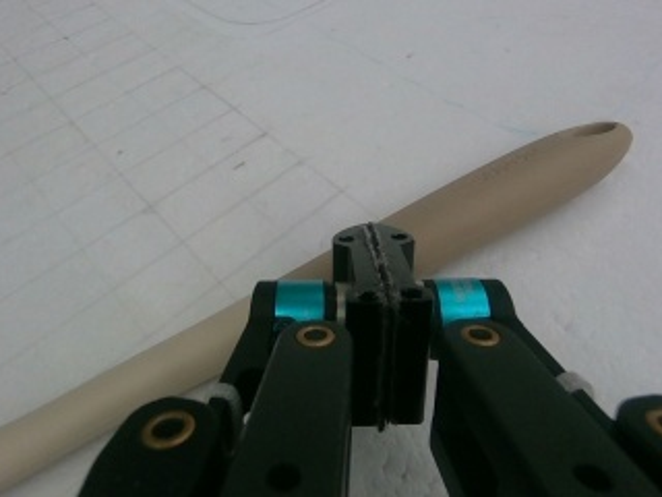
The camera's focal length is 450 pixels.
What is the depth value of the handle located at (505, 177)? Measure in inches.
It's about 4.6 in away.
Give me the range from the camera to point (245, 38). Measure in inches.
About 7.7 in from the camera.
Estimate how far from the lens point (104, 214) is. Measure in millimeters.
The camera is 140 mm from point (104, 214).
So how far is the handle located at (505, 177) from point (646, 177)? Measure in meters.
Estimated: 0.062 m.
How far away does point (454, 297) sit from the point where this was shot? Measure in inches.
The depth is 3.2 in.
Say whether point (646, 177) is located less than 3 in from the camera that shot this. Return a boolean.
false
